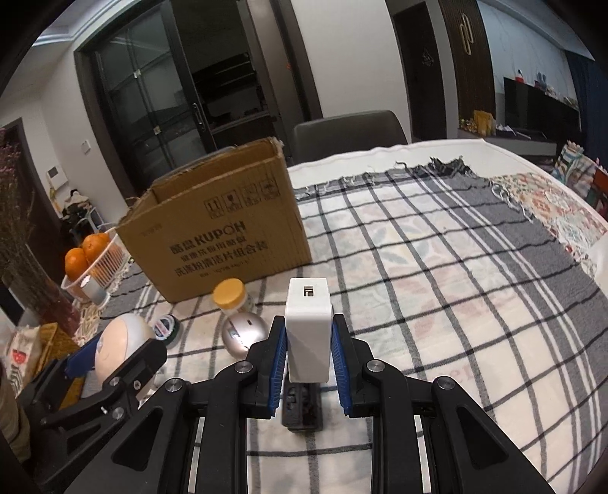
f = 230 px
**Question:** Compute the depth of point [255, 206] in camera coordinates.
**Answer:** ~0.245 m

**Question:** Depth order question: does point [434, 303] come after point [146, 156] going away from the camera?
**Answer:** no

**Question:** Estimate the camera's range to point [212, 357].
**Answer:** ~0.239 m

**Question:** Is it point [348, 410] or point [253, 113] that's farther from the camera?
**Answer:** point [253, 113]

**Question:** Where along the depth axis is point [380, 220], counting from the camera?
**Answer:** ~0.353 m

**Question:** Roughly how far is point [212, 357] from point [253, 113] in the actual scene?
**Answer:** ~3.632 m

